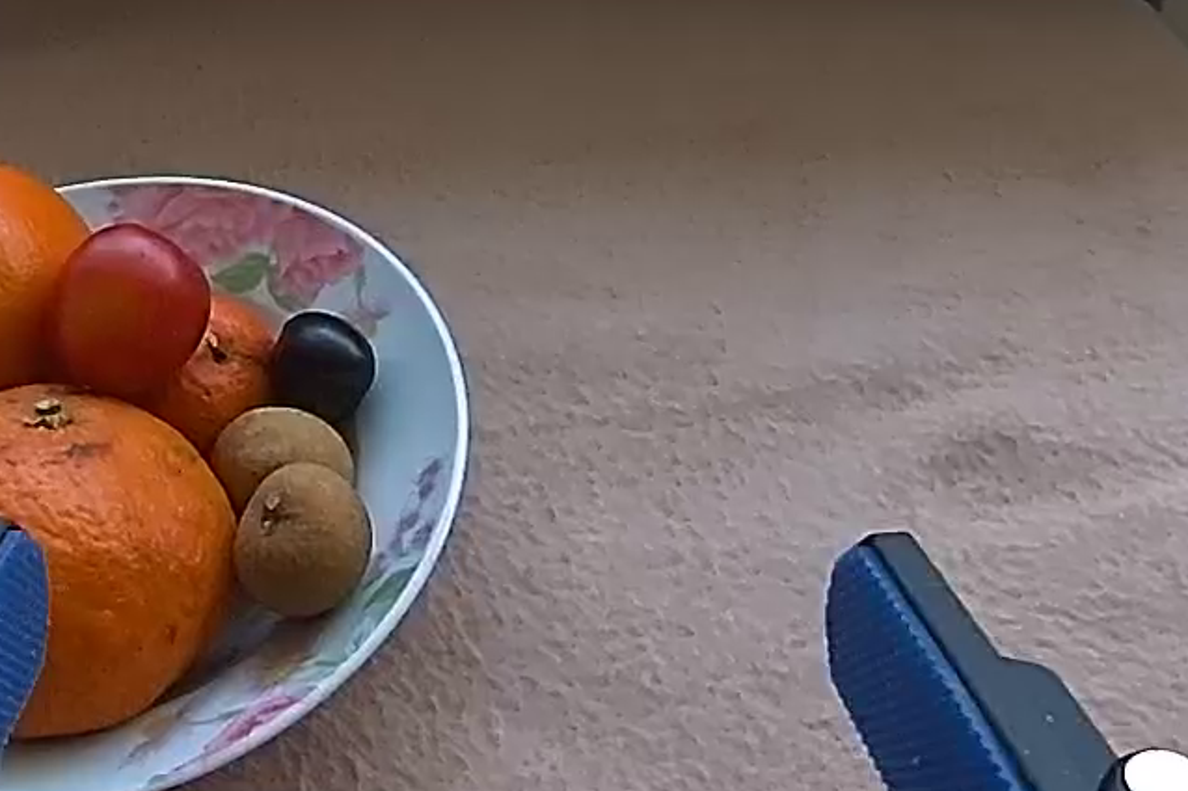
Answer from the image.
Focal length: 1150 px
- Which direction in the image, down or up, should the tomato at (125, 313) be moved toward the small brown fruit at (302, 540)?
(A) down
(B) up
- (A) down
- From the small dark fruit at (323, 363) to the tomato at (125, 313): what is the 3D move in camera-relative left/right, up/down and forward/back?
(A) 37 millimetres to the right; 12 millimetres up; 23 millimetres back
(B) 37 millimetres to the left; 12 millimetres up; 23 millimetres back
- (B) 37 millimetres to the left; 12 millimetres up; 23 millimetres back
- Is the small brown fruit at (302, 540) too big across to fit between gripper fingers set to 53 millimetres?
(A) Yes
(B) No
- (B) No
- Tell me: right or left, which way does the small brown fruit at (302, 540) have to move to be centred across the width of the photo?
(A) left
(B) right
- (B) right
